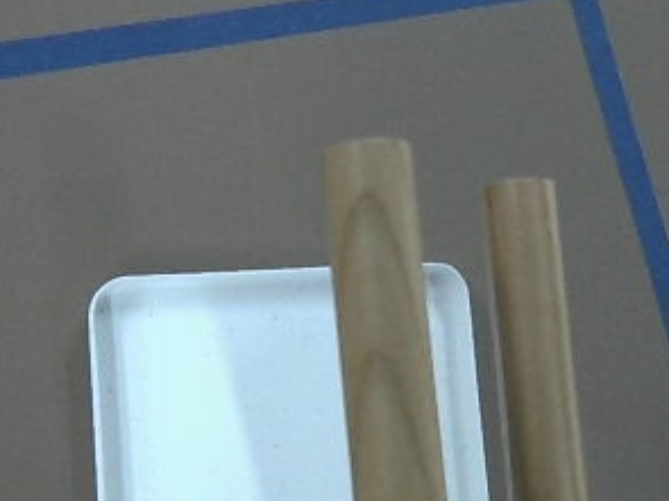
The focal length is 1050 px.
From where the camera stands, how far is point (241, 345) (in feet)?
0.95

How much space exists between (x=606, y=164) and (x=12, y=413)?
0.19 m

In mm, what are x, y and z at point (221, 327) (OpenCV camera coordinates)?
(-31, 21, 288)

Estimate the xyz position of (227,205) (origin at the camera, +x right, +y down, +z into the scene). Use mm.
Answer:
(-30, -13, 297)

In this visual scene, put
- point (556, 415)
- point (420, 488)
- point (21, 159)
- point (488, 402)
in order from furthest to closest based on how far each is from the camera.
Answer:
1. point (488, 402)
2. point (21, 159)
3. point (556, 415)
4. point (420, 488)

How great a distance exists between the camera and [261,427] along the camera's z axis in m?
0.29

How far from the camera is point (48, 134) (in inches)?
11.29

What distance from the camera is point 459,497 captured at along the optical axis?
0.981 feet

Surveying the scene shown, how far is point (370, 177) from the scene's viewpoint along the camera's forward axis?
16.4 centimetres

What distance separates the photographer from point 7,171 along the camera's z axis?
28.2cm

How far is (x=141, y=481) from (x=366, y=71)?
13.5cm

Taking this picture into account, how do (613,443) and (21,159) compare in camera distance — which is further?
(613,443)

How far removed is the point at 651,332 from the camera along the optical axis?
32.7cm

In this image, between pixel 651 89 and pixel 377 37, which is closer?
pixel 377 37

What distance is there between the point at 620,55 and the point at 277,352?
150 mm

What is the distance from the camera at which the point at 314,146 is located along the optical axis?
0.31 meters

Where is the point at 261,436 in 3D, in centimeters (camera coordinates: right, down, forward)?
(-2.0, 5.1, 28.6)

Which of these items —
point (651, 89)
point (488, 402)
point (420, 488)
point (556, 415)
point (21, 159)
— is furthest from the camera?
point (651, 89)

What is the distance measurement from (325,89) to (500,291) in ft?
0.41

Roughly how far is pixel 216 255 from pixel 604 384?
0.12 meters

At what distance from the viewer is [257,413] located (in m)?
0.29

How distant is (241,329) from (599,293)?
113 mm

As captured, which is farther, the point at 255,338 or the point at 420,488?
the point at 255,338
